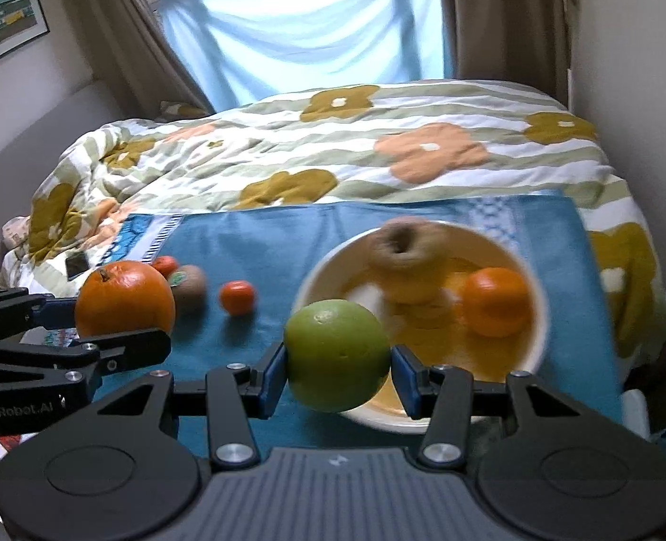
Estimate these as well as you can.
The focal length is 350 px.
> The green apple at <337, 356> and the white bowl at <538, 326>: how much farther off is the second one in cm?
10.2
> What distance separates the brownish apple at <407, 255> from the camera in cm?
26.7
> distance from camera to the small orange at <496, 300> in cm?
23.9
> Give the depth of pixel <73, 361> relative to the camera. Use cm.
10.3
